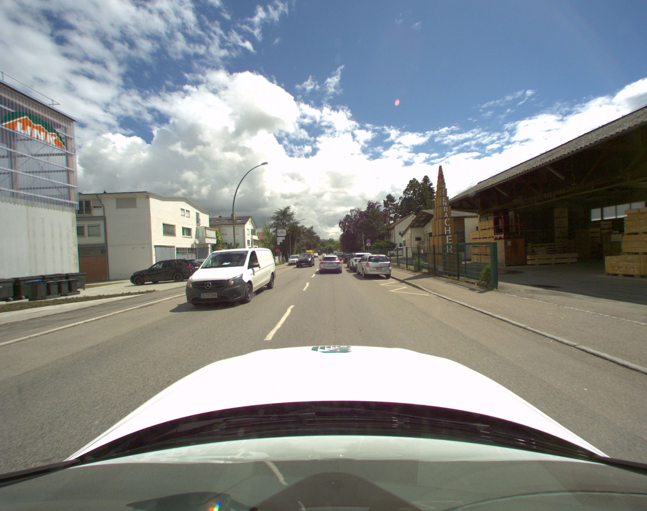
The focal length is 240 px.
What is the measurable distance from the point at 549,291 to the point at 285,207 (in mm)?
58846

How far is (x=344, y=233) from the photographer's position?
69.9 metres

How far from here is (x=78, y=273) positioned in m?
17.2

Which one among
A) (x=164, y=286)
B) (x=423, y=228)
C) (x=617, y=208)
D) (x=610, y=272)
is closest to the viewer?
(x=610, y=272)

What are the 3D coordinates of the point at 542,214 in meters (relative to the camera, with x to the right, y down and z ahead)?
(19.95, -3.61, 22.54)

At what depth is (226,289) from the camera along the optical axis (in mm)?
7798

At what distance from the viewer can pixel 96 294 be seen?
13339 mm

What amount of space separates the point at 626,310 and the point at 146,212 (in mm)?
35676

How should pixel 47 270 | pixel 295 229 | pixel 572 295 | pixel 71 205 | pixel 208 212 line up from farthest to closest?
pixel 295 229 → pixel 208 212 → pixel 71 205 → pixel 47 270 → pixel 572 295

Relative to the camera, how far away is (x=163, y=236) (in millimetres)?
29720

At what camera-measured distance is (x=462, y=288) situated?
9322 mm

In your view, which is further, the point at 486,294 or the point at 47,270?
the point at 47,270

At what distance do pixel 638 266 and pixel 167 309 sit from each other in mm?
17820

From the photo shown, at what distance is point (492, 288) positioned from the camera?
8.89m

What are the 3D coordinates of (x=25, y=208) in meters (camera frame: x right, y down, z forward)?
(-18.90, -2.78, 15.12)

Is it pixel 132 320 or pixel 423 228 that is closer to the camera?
pixel 132 320

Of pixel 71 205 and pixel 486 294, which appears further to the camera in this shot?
pixel 71 205

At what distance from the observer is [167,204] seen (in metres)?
30.8

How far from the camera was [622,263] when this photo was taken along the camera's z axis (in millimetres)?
10285

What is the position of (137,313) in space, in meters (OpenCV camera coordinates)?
(-5.82, 1.78, 7.40)

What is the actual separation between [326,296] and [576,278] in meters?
11.0

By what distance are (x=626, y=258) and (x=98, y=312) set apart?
19.9 m

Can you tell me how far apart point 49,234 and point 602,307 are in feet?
90.6
